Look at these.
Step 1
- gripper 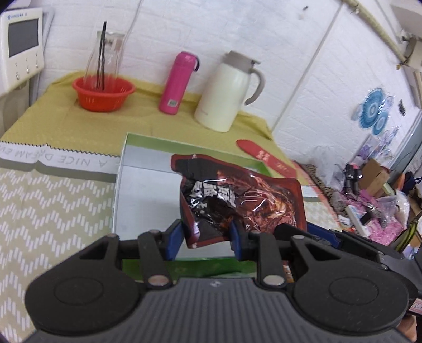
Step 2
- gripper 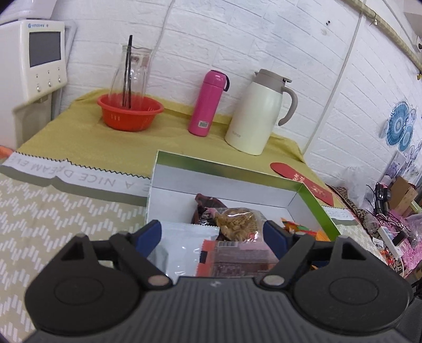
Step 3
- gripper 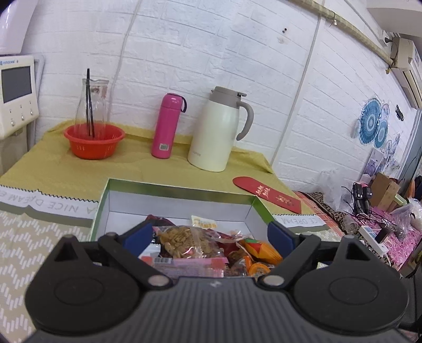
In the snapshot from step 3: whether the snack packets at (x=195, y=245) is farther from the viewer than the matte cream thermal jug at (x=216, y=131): No
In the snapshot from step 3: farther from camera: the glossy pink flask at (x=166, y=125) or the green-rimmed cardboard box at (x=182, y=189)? glossy pink flask
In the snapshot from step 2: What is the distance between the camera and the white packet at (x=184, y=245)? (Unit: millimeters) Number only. 191
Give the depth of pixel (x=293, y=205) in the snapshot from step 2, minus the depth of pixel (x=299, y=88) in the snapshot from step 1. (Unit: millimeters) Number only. -351
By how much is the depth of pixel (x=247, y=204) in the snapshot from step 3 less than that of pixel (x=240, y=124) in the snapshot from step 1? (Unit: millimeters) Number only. 355
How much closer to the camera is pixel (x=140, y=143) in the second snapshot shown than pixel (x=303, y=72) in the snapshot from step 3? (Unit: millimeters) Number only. 260
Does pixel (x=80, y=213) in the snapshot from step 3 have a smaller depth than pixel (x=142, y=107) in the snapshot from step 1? Yes
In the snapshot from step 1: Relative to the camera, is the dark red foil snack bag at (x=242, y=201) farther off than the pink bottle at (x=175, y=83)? No
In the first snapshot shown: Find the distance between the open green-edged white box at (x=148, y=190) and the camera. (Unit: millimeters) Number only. 308
